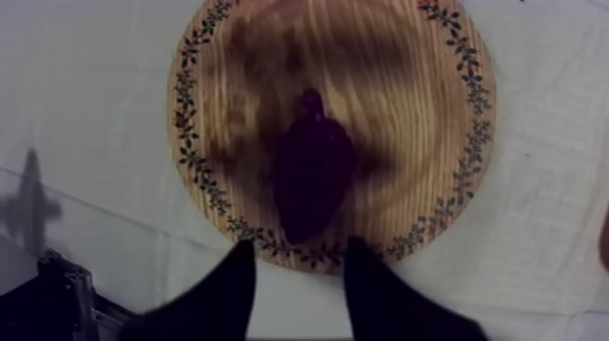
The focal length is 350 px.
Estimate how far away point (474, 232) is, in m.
0.304
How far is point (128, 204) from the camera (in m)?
0.354
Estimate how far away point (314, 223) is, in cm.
29.9
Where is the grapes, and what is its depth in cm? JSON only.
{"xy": [313, 177], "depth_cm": 27.0}
